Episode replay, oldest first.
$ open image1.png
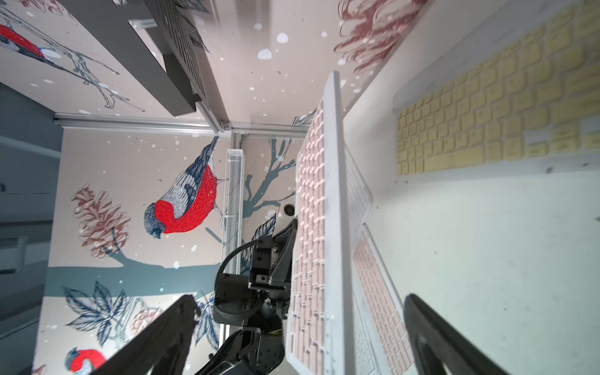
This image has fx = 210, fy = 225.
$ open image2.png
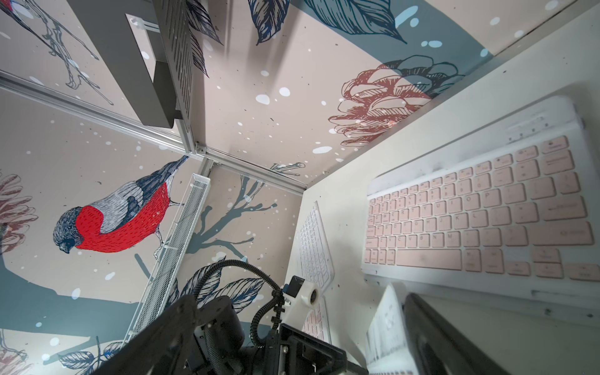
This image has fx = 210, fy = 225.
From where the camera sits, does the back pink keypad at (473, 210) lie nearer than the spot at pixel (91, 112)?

Yes

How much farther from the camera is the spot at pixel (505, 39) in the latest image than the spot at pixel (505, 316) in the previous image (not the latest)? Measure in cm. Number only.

5.9

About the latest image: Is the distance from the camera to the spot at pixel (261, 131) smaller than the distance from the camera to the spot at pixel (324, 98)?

No

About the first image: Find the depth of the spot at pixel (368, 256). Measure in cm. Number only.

45.6

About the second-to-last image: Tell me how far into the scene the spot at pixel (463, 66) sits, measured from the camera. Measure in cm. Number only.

23.5

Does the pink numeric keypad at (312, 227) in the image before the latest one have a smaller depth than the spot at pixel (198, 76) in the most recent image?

Yes

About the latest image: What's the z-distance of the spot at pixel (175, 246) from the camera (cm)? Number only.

62.9

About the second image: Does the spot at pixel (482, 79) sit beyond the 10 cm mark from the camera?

Yes

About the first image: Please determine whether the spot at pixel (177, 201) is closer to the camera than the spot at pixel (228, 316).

No

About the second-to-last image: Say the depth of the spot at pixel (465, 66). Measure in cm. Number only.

23.3

